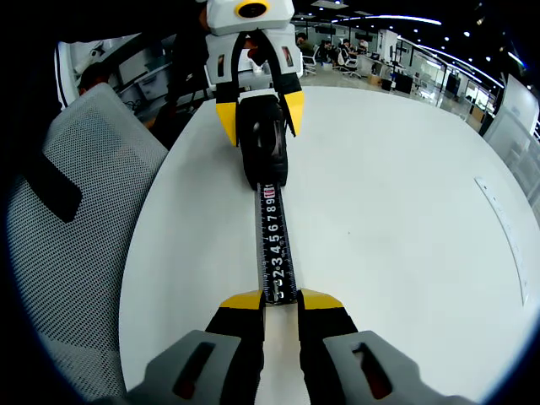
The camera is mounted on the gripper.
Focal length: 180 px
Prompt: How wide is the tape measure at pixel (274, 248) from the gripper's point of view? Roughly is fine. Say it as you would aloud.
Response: Two centimetres

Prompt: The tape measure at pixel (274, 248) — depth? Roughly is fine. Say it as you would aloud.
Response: Thirteen centimetres

